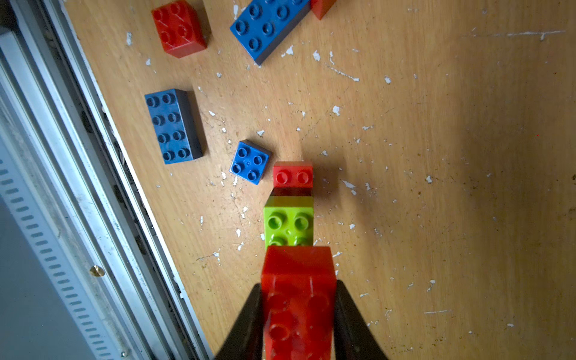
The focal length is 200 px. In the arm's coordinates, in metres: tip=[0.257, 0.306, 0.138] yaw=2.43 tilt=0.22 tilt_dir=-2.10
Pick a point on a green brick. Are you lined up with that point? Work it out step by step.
Green brick: at (288, 218)
Going straight down, the gripper lands at: (292, 293)
Offset right in the picture ≈ -0.004 m
Offset up in the picture ≈ 0.020 m
Picture right, in the arm's axes = (cos(yaw), sin(yaw)) = (cos(2.43), sin(2.43)) = (-0.757, 0.653)
Picture up, in the arm's axes = (-sin(yaw), cos(yaw)) = (-0.653, -0.757)
Move = offset right · picture right + offset up · picture up = -0.004 · (-0.757, 0.653) + 0.020 · (-0.653, -0.757) = (-0.010, -0.018) m
Target = tip + move = (0.257, 0.306) + (-0.010, -0.018) = (0.247, 0.288) m
Length of the move = √((-0.010)² + (-0.018)²) = 0.021 m
Lined up (within 0.02 m)? 0.021 ≥ 0.02, so no
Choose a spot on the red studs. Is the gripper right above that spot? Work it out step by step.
Red studs: at (292, 177)
Going straight down, the gripper lands at: (292, 293)
Offset right in the picture ≈ -0.003 m
Offset up in the picture ≈ 0.036 m
Picture right, in the arm's axes = (cos(yaw), sin(yaw)) = (cos(2.43), sin(2.43)) = (-0.757, 0.653)
Picture up, in the arm's axes = (-sin(yaw), cos(yaw)) = (-0.653, -0.757)
Move = offset right · picture right + offset up · picture up = -0.003 · (-0.757, 0.653) + 0.036 · (-0.653, -0.757) = (-0.021, -0.029) m
Target = tip + move = (0.257, 0.306) + (-0.021, -0.029) = (0.236, 0.277) m
Length of the move = √((-0.021)² + (-0.029)²) = 0.036 m
Lined up (within 0.02 m)? 0.036 ≥ 0.02, so no
